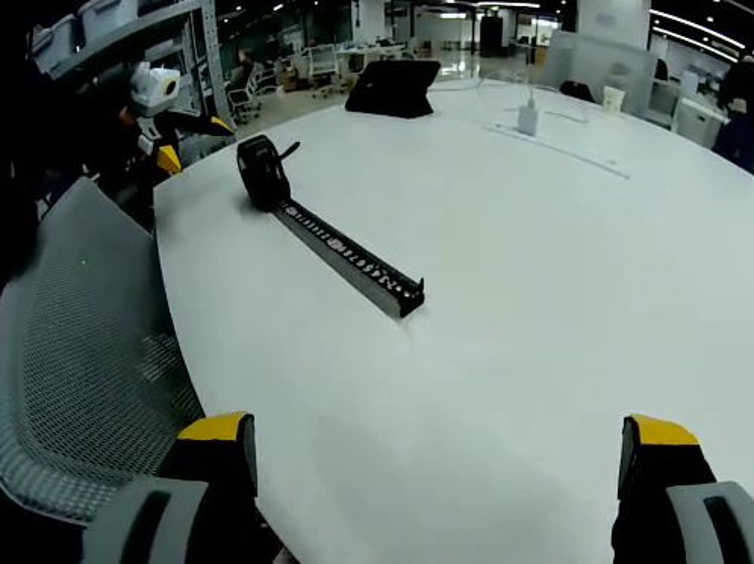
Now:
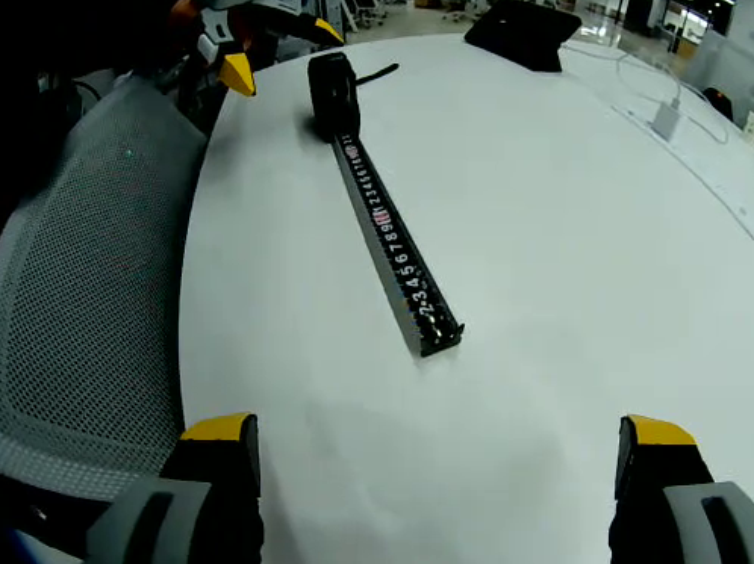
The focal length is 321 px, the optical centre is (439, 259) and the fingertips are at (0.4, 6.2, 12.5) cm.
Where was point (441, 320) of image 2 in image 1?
[405, 287]
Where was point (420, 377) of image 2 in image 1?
[405, 332]
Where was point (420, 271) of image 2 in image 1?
[378, 265]
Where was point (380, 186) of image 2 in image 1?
[325, 225]
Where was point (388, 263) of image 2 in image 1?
[355, 269]
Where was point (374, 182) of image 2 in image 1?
[319, 224]
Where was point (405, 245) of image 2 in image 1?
[359, 254]
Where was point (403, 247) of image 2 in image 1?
[359, 256]
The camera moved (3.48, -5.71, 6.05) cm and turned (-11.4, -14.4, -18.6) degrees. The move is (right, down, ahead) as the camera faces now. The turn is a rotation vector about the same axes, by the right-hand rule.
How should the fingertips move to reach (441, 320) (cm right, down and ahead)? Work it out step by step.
Same point in image 1: (405, 287)
Lens distortion: small
Corrected for the turn = (405, 287) rotated by (11.4, 14.4, 18.6) degrees = (488, 224)
Shift in y = 224 - 320 = -96 px
Pixels from centre = 224 - 259 = -35 px
Depth = (focal length * move down - pixels from centre * move ahead) / shift = (321 * (-5.71) - (-35) * 6.05) / (-96) = (-1832.91 - (-211.75)) / (-96) = -1621.16 / (-96) = 16.9 cm
Right of the camera = (x - centre x) * depth / focal length = (441 - 439) * 16.9 / 321 = 0.1 cm
Down from the camera = (y - centre y) * depth / focal length = (320 - 259) * 16.9 / 321 = 3.2 cm
Offset = (right, down, depth) - fingertips = (0.1, 3.2, 16.9) - (0.4, 6.2, 12.5) = (-0.3, -3.0, 4.4) cm
Between the fingers? no
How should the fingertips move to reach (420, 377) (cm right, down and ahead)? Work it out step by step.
Same point in image 1: (405, 332)
Lens distortion: small
Corrected for the turn = (405, 332) rotated by (11.4, 14.4, 18.6) degrees = (474, 266)
Shift in y = 266 - 377 = -111 px
Pixels from centre = 266 - 259 = 7 px
Depth = (focal length * move down - pixels from centre * move ahead) / shift = (321 * (-5.71) - 7 * 6.05) / (-111) = (-1832.91 - 42.35) / (-111) = -1875.26 / (-111) = 16.9 cm
Right of the camera ~ -1.0 cm
Down from the camera ~ 6.4 cm
Offset = (right, down, depth) - fingertips = (-1.0, 6.4, 16.9) - (0.4, 6.2, 12.5) = (-1.4, 0.2, 4.4) cm
Between the fingers? no
